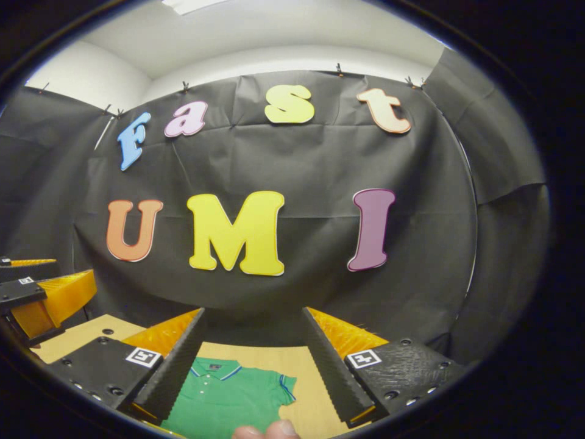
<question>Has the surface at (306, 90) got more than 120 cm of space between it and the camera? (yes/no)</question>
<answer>No.</answer>
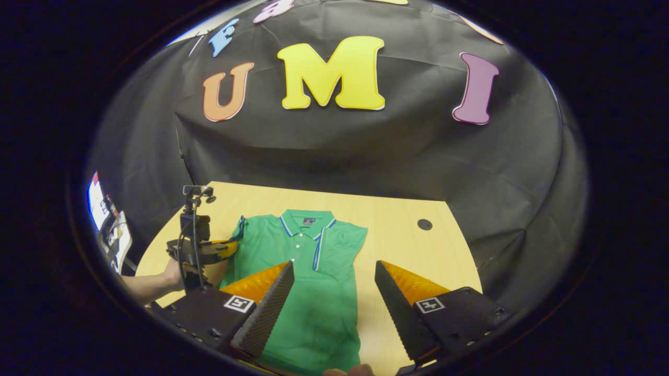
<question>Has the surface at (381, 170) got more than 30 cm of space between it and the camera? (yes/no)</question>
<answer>Yes.</answer>
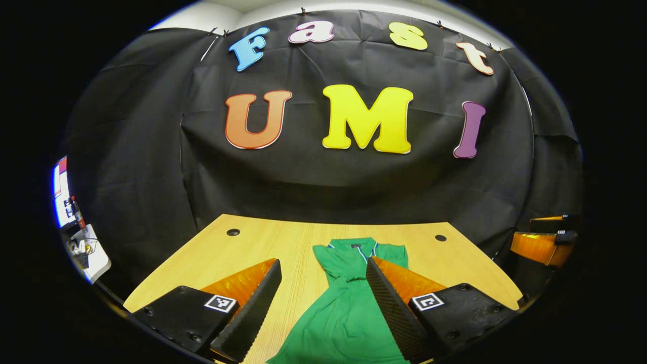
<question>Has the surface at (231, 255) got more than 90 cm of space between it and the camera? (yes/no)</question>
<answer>No.</answer>
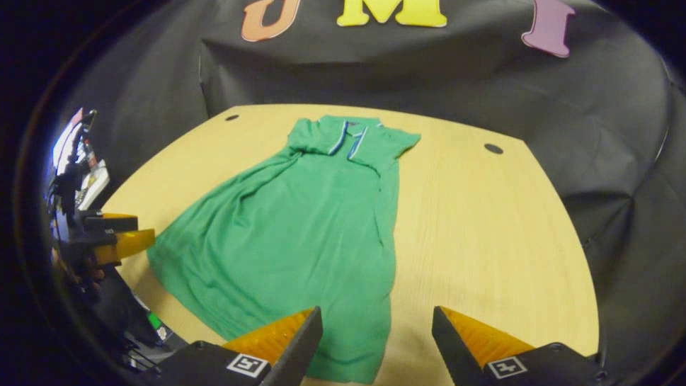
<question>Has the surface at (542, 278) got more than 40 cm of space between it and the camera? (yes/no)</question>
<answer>No.</answer>
